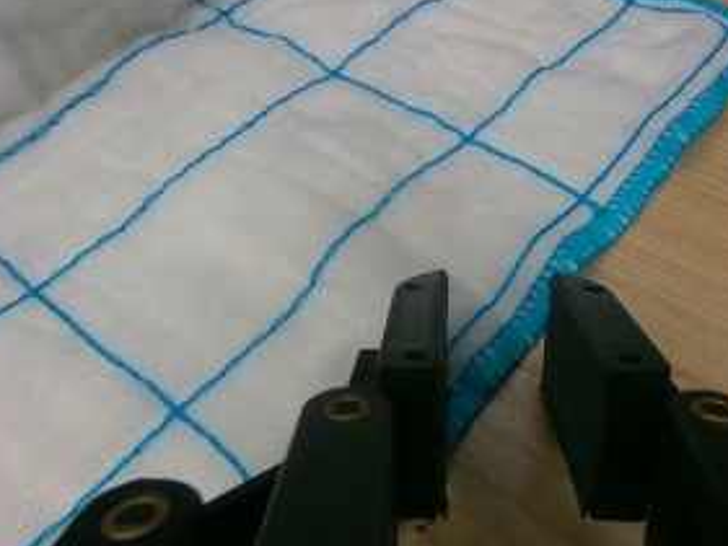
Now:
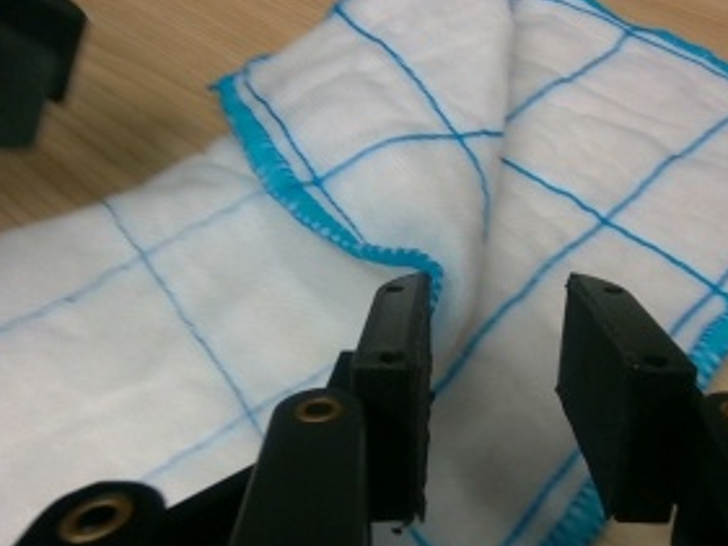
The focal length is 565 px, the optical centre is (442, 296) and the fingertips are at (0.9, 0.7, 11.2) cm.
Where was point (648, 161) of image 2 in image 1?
[516, 75]
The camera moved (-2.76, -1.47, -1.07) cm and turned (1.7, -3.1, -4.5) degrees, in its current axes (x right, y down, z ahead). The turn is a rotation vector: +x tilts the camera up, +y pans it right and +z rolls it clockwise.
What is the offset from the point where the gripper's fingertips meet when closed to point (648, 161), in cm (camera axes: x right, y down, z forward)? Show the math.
In image 1: (516, 75)
Lens distortion: small
Without the rotation = (516, 75) rotated by (-1.7, 3.1, 4.5) degrees = (563, 100)
Disparity in x = 563 - 648 = -85 px
Pixels from centre = 563 - 442 = 121 px
Depth = (focal length * move right - pixels from centre * move ahead) / disparity = (565 * (-2.76) - 121 * (-1.07)) / (-85) = (-1559.4 - (-129.47)) / (-85) = -1429.93 / (-85) = 16.8 cm
Right of the camera = (x - centre x) * depth / focal length = (648 - 442) * 16.8 / 565 = 6.1 cm
Down from the camera = (y - centre y) * depth / focal length = (161 - 296) * 16.8 / 565 = -4.0 cm
From the fingertips = (right, down, depth) - fingertips = (6.1, -4.0, 16.8) - (0.9, 0.7, 11.2) = (5.2, -4.7, 5.6) cm
Is that point where the fingertips would close? no
